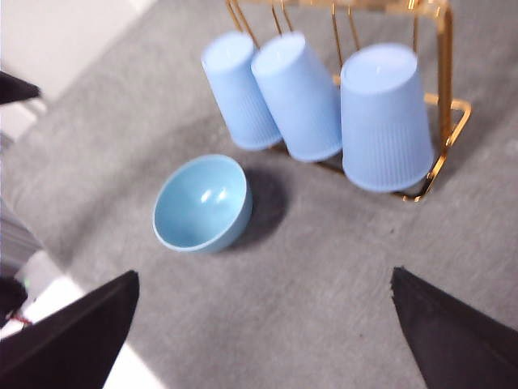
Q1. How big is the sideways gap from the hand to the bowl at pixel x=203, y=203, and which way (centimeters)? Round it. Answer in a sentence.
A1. With respect to the gripper tips, the lateral displacement of the bowl at pixel x=203, y=203 is 8 cm left.

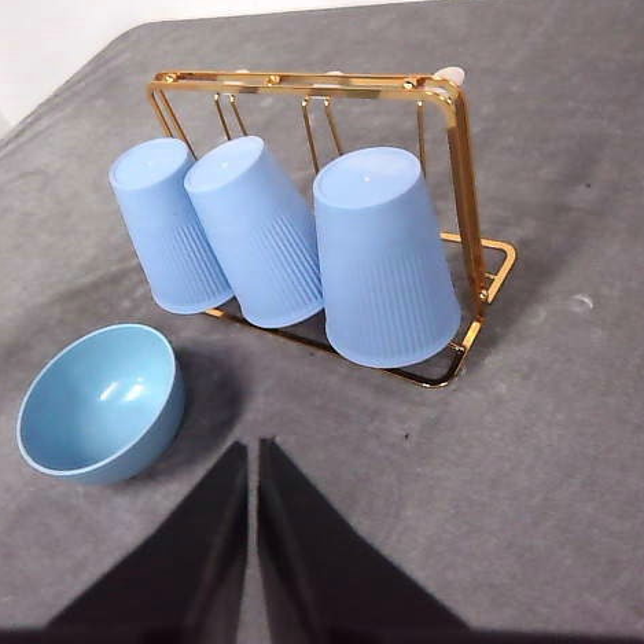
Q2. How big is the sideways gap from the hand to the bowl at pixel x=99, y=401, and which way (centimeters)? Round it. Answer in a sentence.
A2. With respect to the gripper tips, the lateral displacement of the bowl at pixel x=99, y=401 is 11 cm left.

